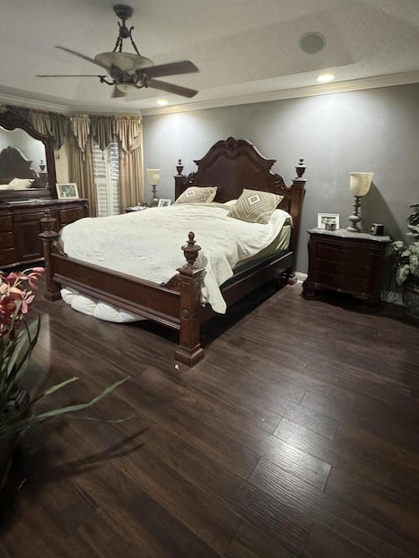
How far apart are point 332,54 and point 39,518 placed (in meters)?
3.70

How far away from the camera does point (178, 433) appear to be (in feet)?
5.64

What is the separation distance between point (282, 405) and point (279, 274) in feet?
6.62

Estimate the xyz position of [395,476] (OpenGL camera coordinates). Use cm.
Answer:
(85, -89, -156)

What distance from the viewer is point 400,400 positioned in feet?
6.63

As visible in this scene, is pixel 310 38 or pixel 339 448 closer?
pixel 339 448

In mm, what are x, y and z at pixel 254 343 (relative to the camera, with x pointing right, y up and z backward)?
(362, -507, -2594)

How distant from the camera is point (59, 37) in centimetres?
254

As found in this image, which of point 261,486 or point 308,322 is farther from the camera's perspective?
point 308,322

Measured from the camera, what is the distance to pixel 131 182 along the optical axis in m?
5.38

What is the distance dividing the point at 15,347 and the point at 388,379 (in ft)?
7.44

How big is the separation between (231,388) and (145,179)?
445cm

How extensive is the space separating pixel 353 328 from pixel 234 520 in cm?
202

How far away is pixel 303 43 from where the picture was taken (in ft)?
8.32

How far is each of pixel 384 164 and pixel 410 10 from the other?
1642 mm

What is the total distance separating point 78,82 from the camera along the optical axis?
12.4ft

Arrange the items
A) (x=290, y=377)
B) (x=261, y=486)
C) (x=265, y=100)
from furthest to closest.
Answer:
1. (x=265, y=100)
2. (x=290, y=377)
3. (x=261, y=486)

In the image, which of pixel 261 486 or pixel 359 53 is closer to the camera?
pixel 261 486

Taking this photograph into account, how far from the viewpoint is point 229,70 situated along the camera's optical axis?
3058mm

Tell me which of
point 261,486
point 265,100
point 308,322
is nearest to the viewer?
point 261,486

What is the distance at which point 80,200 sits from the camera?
4823 millimetres

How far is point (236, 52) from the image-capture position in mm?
2789

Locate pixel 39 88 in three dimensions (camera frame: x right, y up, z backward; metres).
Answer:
(-2.29, 2.58, -3.73)
